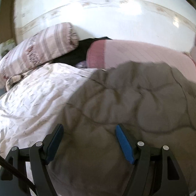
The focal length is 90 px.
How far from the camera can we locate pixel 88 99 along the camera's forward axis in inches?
7.47

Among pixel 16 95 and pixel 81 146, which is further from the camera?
pixel 16 95

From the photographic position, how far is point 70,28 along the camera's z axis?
0.423m

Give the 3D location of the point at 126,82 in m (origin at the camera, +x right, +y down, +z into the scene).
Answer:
(0.069, -0.037, 0.213)

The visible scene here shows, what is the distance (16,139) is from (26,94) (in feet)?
0.904

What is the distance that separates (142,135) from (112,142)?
0.154 ft

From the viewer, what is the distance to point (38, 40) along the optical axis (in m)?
0.400

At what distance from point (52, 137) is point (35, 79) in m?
0.524

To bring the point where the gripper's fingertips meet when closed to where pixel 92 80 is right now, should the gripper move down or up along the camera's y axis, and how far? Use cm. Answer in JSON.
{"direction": "up", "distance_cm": 8.7}

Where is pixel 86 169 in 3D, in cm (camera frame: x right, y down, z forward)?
(-1.2, 8.6, 8.7)

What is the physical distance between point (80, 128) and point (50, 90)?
0.307m

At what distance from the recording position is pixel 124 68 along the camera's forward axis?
0.228 meters

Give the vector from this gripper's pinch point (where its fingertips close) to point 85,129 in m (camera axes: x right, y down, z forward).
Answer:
(-0.007, 0.012, 0.010)

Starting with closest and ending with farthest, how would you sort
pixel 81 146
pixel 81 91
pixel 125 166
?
1. pixel 125 166
2. pixel 81 146
3. pixel 81 91

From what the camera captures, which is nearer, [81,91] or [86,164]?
[86,164]

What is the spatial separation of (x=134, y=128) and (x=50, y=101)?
302 mm

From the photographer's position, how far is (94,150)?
4.31 inches

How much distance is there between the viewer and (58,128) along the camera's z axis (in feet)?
0.316

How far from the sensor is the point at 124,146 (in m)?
0.081

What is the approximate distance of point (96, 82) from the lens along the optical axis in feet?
0.784

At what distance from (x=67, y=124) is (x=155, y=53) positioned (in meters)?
0.550

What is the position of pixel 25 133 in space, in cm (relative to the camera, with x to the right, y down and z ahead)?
(-20.9, 10.2, 19.3)

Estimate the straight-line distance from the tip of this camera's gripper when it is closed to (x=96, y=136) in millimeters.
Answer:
21

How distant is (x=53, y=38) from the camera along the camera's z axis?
40.9 cm

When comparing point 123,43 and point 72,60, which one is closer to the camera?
point 123,43

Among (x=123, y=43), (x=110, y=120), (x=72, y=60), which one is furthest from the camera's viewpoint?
(x=72, y=60)

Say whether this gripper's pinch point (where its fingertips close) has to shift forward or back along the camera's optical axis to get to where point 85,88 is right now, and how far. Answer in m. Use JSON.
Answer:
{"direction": "forward", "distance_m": 0.083}
